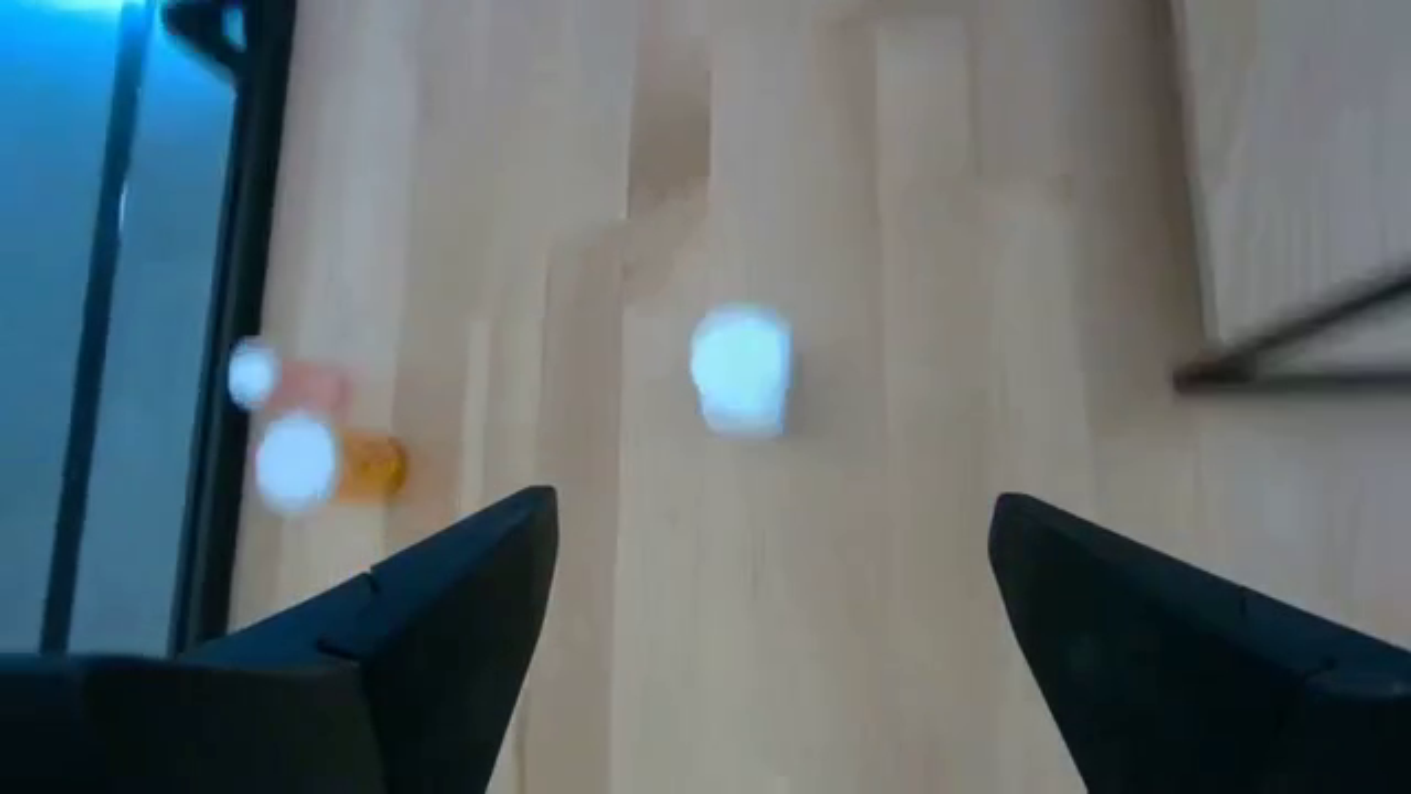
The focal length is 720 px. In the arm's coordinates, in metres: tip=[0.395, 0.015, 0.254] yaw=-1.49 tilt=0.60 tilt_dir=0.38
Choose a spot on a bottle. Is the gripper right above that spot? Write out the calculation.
Bottle: at (739, 369)
Going straight down, the gripper lands at: (840, 552)
Error right in the image ≈ -0.034 m
Error up in the image ≈ 0.074 m
Image right, in the arm's axes = (cos(yaw), sin(yaw)) = (cos(-1.49), sin(-1.49)) = (0.081, -0.997)
Image up, in the arm's axes = (-sin(yaw), cos(yaw)) = (0.997, 0.081)
Move = error right · image right + error up · image up = -0.034 · (0.081, -0.997) + 0.074 · (0.997, 0.081) = (0.071, 0.040) m
New position = tip + move = (0.395, 0.015) + (0.071, 0.040) = (0.466, 0.055) m
Length of the move = √(0.071² + 0.040²) = 0.081 m
Lined up (within 0.02 m)? 0.081 ≥ 0.02, so no
